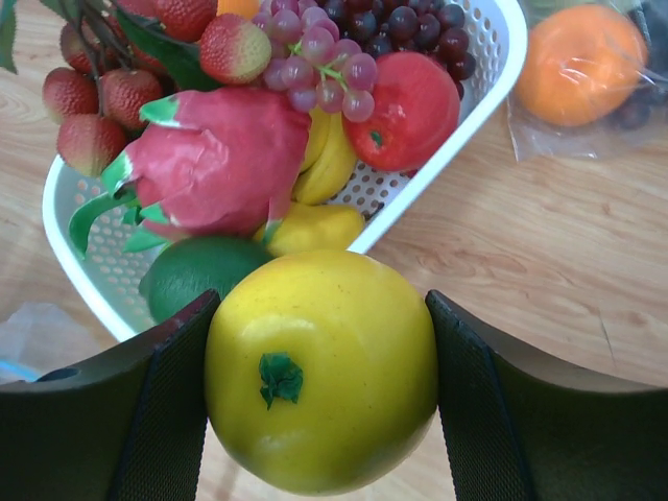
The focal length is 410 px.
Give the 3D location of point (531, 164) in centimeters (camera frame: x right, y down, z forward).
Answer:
(16.4, -6.8, 32.5)

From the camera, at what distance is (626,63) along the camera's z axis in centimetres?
26.1

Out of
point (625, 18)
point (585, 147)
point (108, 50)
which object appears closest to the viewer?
point (108, 50)

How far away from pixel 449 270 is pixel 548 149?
0.411 ft

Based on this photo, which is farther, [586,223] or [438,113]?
[586,223]

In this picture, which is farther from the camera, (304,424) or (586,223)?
(586,223)

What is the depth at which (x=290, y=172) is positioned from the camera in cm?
24.1

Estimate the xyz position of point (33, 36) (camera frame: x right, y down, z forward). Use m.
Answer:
(-0.356, -0.256, 0.482)

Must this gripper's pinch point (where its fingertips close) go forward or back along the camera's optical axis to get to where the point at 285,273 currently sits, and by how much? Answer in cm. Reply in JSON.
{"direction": "back", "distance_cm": 3.7}

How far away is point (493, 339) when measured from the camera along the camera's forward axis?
0.10 metres

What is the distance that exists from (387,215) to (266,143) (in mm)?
84

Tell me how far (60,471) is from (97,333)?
357mm

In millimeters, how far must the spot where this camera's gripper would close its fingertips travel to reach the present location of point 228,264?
90

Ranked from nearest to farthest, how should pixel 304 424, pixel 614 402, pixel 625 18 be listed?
pixel 614 402 < pixel 304 424 < pixel 625 18

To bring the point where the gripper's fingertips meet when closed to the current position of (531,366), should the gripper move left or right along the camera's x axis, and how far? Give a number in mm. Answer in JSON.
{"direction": "right", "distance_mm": 41}

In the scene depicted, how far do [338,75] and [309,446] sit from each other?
192 millimetres

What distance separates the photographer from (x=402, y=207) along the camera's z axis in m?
0.25

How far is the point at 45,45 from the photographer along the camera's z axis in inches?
18.67

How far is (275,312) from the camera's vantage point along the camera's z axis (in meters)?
0.10

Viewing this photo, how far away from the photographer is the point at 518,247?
1.024ft

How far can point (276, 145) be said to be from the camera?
0.744 ft

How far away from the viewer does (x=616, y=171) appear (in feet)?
1.02

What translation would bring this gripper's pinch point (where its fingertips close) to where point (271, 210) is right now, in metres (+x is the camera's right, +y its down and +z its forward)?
(-0.033, -0.043, 0.095)

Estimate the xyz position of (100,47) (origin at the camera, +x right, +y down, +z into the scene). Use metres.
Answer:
(-0.136, -0.120, 0.238)

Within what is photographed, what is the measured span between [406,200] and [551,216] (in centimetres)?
14.1

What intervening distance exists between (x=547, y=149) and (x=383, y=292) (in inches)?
10.94
